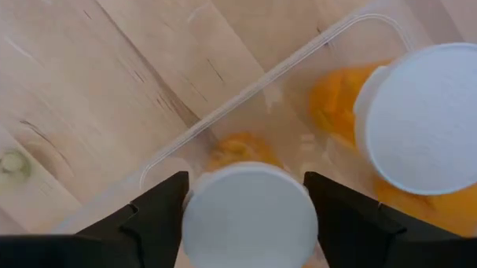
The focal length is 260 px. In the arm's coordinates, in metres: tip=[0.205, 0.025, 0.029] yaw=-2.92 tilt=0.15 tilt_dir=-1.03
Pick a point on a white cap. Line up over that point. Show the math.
White cap: at (427, 112)
Going straight down, the gripper lands at: (250, 181)
Offset right in the picture: about 0.049 m
Offset up in the picture: about 0.033 m
Picture right, in the arm's axes = (cos(yaw), sin(yaw)) = (cos(-2.92), sin(-2.92)) = (-0.976, -0.220)
Picture up, in the arm's axes = (-sin(yaw), cos(yaw)) = (0.220, -0.976)
Move = offset right * picture right + offset up * picture up = 0.049 * (-0.976, -0.220) + 0.033 * (0.220, -0.976) = (-0.041, -0.043) m
New position = tip + move = (0.205, 0.025) + (-0.041, -0.043) = (0.164, -0.018) m
Distance to move = sqrt((-0.041)^2 + (-0.043)^2) = 0.059 m
Lined up to begin with (within 0.02 m)? 0.059 >= 0.02, so no
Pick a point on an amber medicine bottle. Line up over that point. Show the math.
Amber medicine bottle: at (251, 231)
Going straight down, the gripper lands at: (250, 181)
Offset right in the picture: about -0.001 m
Offset up in the picture: about -0.008 m
Picture right, in the arm's axes = (cos(yaw), sin(yaw)) = (cos(-2.92), sin(-2.92)) = (-0.976, -0.220)
Picture up, in the arm's axes = (-sin(yaw), cos(yaw)) = (0.220, -0.976)
Move = offset right * picture right + offset up * picture up = -0.001 * (-0.976, -0.220) + (-0.008) * (0.220, -0.976) = (-0.001, 0.008) m
New position = tip + move = (0.205, 0.025) + (-0.001, 0.008) = (0.204, 0.033) m
Distance to move = sqrt((-0.001)^2 + 0.008^2) = 0.008 m
Lined up to begin with (within 0.02 m)? 0.008 < 0.02, so yes
